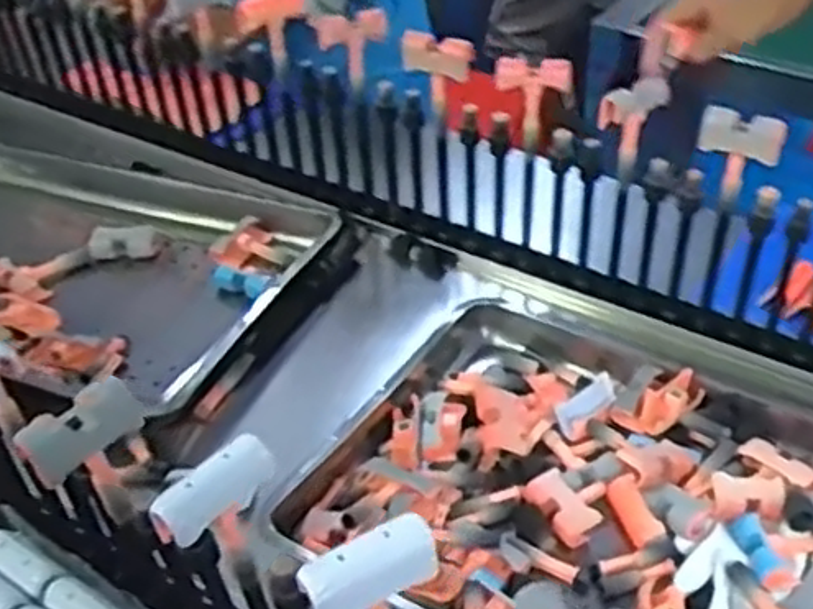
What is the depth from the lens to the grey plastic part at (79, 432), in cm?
61.2
